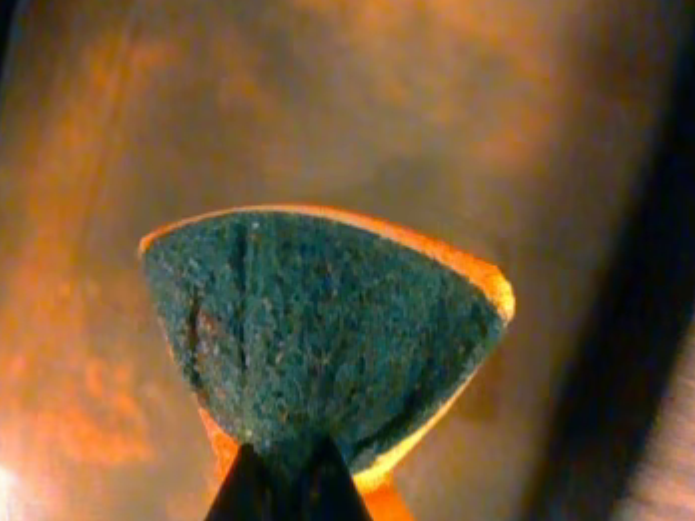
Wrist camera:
[request] Is the point at (406,196) more distant from the camera than 0.1 metres?
[reply] yes
[request] Could you estimate how far the point at (342,212) is from the camera?
[reply] 0.170 metres
[request] Tell me how far into the scene the point at (372,220) sits, measured from the camera.
[reply] 0.170 metres
[request] Can you tell how far the point at (42,214) is from the camera?
[reply] 0.177 metres
[request] Next, the distance between the point at (342,212) and the point at (42,214).
[reply] 0.085 metres
[request] what is distance of the point at (70,128) to the camera
[reply] 0.175 metres
